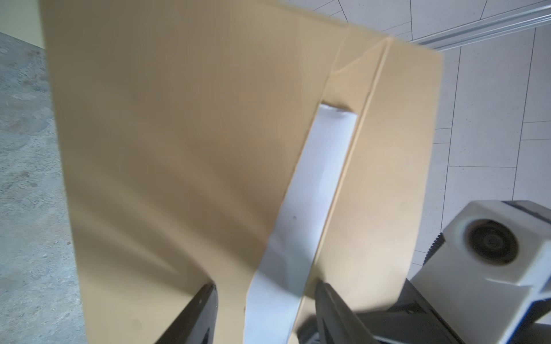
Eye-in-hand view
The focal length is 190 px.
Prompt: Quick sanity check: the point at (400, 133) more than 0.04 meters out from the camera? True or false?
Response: true

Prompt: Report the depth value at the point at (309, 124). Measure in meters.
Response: 0.068 meters

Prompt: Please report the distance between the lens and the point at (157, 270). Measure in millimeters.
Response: 99 millimeters

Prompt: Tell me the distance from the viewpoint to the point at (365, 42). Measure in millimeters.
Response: 61 millimeters

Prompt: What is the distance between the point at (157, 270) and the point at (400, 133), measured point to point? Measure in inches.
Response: 4.9 inches

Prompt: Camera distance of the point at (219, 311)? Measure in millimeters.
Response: 99 millimeters

